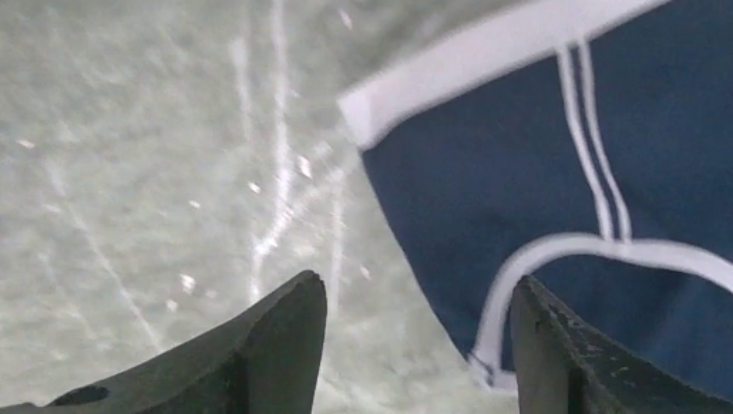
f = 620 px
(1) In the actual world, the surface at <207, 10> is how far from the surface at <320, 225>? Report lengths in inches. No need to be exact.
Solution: 3in
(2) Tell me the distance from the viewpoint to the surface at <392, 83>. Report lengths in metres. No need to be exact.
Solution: 0.20m
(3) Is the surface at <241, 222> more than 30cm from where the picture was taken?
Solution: no
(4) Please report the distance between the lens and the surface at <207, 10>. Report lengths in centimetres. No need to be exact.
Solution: 20cm
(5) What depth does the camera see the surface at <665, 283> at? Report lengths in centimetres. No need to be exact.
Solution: 21cm
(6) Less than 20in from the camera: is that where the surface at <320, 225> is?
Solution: yes
